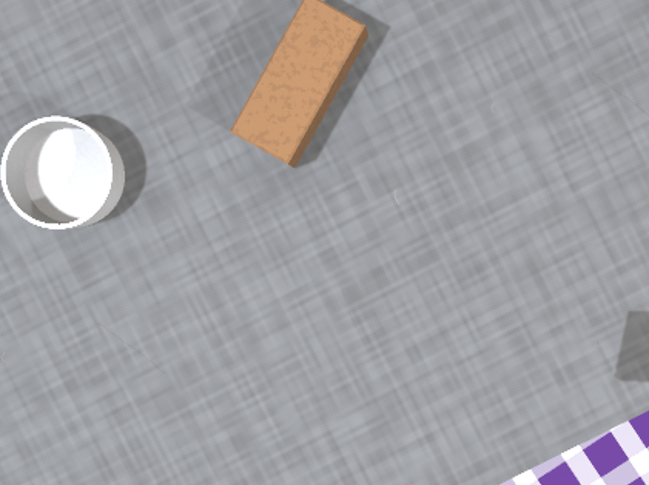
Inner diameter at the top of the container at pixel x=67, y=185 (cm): 3
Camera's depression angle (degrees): 84
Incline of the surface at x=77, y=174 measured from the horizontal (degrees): 0
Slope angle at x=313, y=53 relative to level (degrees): 0
